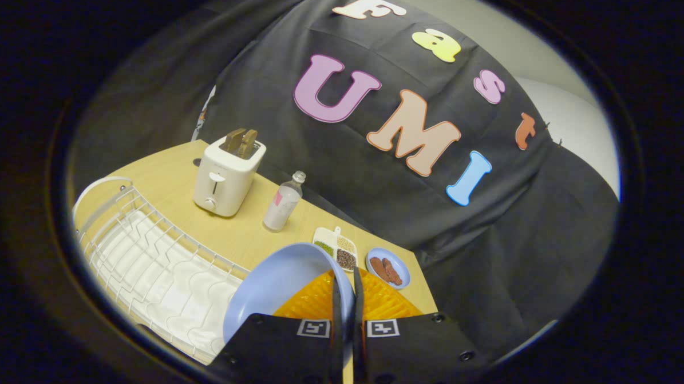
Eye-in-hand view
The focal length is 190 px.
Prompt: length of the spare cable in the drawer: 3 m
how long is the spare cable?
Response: 3 m

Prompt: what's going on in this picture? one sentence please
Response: a fisheye view shows a gripper with a blue dish at a kitchen-style table, in front of a black cloth with colorful letters on it.

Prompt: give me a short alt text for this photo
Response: a gripper holds a light blue dish over a table with a toaster, a bottle and a dish rack.

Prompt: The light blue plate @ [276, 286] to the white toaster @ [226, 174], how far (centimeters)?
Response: 29.2

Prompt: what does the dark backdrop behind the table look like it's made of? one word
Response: fabric

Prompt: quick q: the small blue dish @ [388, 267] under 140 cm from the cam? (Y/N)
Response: Y

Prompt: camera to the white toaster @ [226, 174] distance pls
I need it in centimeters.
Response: 35.6

